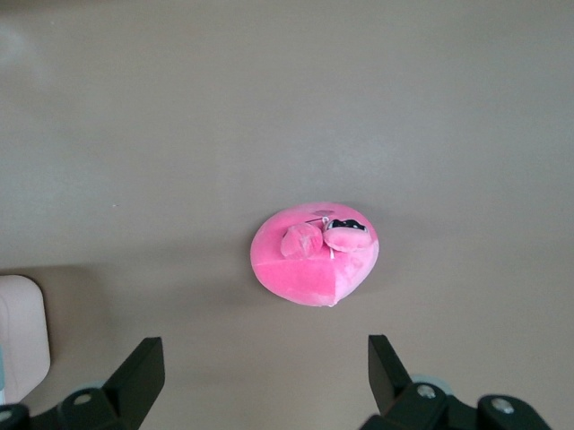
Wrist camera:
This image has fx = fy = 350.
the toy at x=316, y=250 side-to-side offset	5 cm right
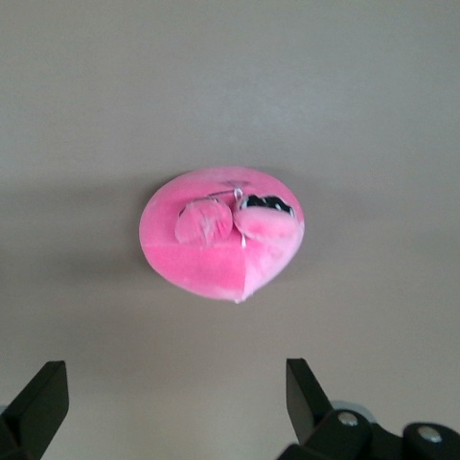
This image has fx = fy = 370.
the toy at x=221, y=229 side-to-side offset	3 cm right
